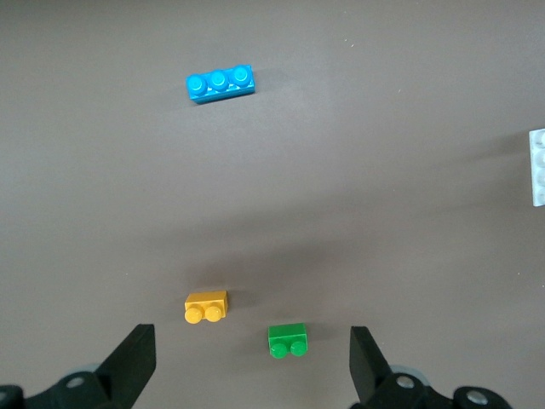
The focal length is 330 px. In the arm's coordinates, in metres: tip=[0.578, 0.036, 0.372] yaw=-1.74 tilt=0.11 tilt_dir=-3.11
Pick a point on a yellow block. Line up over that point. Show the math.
Yellow block: at (209, 306)
Spot straight below the gripper: (263, 201)
Gap right in the image: about -0.091 m
Gap up in the image: about -0.158 m
Image right, in the arm's axes = (cos(yaw), sin(yaw)) = (cos(-1.74), sin(-1.74)) = (-0.168, -0.986)
Image up, in the arm's axes = (-sin(yaw), cos(yaw)) = (0.986, -0.168)
Move = gap right * image right + gap up * image up = -0.091 * (-0.168, -0.986) + (-0.158) * (0.986, -0.168) = (-0.141, 0.116) m
Target = tip + move = (0.578, 0.036) + (-0.141, 0.116) = (0.437, 0.152) m
Length of the move = sqrt((-0.141)^2 + 0.116^2) = 0.183 m
Lined up to begin with (within 0.02 m)? 0.183 >= 0.02, so no
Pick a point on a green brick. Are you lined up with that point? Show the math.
Green brick: at (286, 338)
Spot straight below the gripper: (263, 201)
Gap right in the image: about 0.032 m
Gap up in the image: about -0.223 m
Image right, in the arm's axes = (cos(yaw), sin(yaw)) = (cos(-1.74), sin(-1.74)) = (-0.168, -0.986)
Image up, in the arm's axes = (-sin(yaw), cos(yaw)) = (0.986, -0.168)
Move = gap right * image right + gap up * image up = 0.032 * (-0.168, -0.986) + (-0.223) * (0.986, -0.168) = (-0.225, 0.006) m
Target = tip + move = (0.578, 0.036) + (-0.225, 0.006) = (0.353, 0.042) m
Length of the move = sqrt((-0.225)^2 + 0.006^2) = 0.225 m
Lined up (within 0.02 m)? 0.225 >= 0.02, so no
